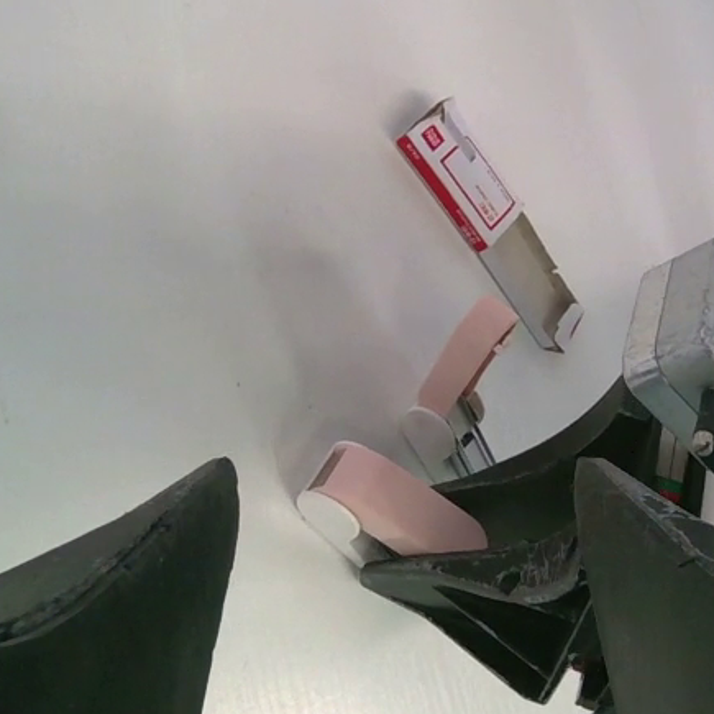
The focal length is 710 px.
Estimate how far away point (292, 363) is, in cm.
27.5
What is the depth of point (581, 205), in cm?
43.4
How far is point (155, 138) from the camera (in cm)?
25.6
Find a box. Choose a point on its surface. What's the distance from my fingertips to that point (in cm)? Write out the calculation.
Where the fingertips would meet: at (406, 475), depth ≈ 14.9 cm
Box: at (460, 178), depth ≈ 34.1 cm
Ahead = object depth − fingertip depth = 34.1 − 14.9 = 19.2 cm
Right of the fingertips ≈ 2.3 cm
Down from the fingertips ≈ -12.1 cm
Straight-line distance = √(ahead² + right² + down²) = √(19.2² + 2.3² + (-12.1)²) = 22.8 cm
